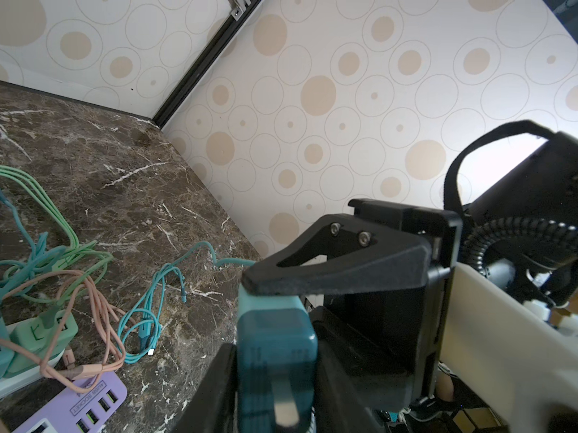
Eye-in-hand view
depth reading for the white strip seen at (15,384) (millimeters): 197
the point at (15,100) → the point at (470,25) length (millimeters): 1004
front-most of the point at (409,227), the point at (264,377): point at (264,377)
